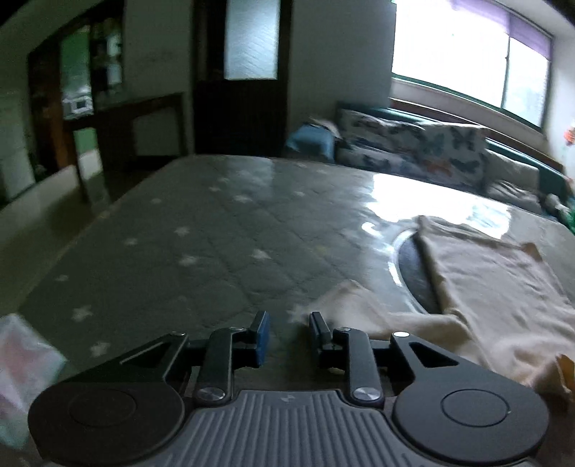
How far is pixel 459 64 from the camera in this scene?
1.83 m

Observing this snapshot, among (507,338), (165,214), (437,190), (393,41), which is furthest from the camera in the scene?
(393,41)

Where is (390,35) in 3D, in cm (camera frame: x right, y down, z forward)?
(74.9, -161.7, 139.1)

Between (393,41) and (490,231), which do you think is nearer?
(490,231)

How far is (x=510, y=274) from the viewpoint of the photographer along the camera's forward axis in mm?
312

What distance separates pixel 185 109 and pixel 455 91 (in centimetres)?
271.0

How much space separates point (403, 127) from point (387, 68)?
0.52m

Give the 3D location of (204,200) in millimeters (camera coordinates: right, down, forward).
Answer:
(-144, -87, 429)

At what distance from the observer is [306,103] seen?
1848 millimetres

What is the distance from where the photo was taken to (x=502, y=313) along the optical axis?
251 millimetres

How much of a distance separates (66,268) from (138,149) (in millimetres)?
2593

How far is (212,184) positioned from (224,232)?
0.17m

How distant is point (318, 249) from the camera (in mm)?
338

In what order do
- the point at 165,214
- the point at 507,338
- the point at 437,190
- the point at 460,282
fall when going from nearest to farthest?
the point at 507,338, the point at 460,282, the point at 165,214, the point at 437,190

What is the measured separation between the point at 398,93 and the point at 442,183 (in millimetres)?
1197

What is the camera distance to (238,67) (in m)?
2.09

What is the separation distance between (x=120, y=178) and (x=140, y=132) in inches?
20.45

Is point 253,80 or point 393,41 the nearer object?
point 393,41

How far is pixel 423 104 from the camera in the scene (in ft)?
6.88

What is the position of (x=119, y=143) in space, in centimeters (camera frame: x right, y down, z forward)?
(-182.4, -115.9, 225.2)

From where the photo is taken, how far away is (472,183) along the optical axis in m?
1.59

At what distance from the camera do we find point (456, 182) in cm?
157.7

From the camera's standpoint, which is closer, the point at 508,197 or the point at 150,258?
the point at 150,258
